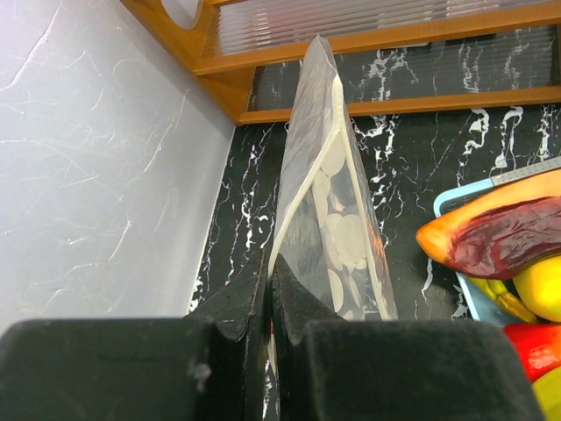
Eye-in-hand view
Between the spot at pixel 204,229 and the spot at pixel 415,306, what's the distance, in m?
Looks like 0.348 metres.

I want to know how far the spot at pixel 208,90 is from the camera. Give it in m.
That's 0.529 metres.

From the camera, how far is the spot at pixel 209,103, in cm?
It's roughly 60.0 centimetres from the lens.

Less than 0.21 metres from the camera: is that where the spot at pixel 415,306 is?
No.

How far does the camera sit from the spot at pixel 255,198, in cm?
Roughly 57.2 centimetres.

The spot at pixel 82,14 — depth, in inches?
It's about 15.0 inches away.

